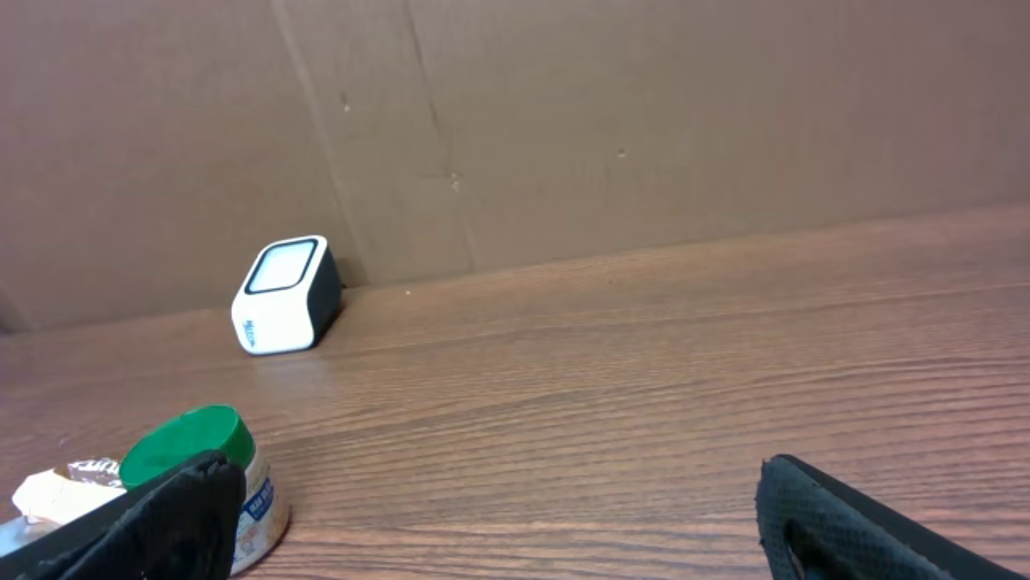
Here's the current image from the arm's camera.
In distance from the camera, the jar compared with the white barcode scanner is closer.
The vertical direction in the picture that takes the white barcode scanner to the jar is down.
